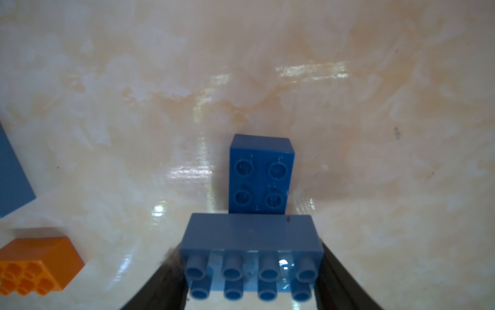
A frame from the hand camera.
fingertip-to-orange brick seen at <50, 261> displacement - left 145 mm, down 36 mm and forward 16 mm
sideways offset of the blue brick seen at <262, 156> from fingertips - right 6 mm
